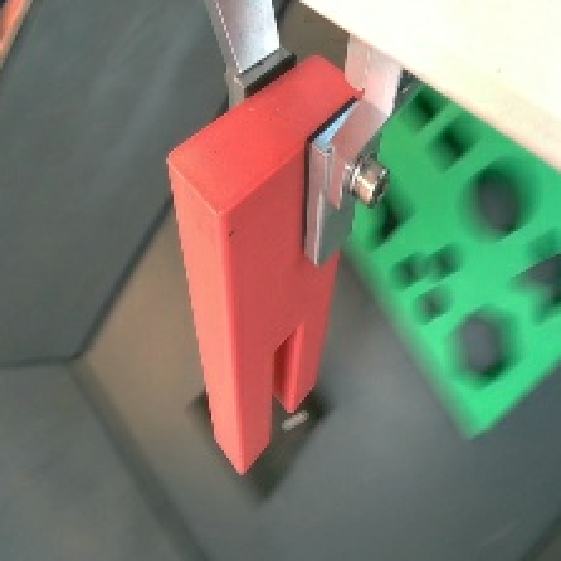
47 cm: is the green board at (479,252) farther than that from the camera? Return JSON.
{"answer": false}

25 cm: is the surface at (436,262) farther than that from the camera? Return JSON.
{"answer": true}

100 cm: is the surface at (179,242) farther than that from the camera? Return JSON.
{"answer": false}

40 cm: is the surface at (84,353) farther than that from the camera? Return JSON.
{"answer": true}

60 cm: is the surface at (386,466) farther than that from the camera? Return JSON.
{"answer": false}

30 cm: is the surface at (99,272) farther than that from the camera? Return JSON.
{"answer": true}

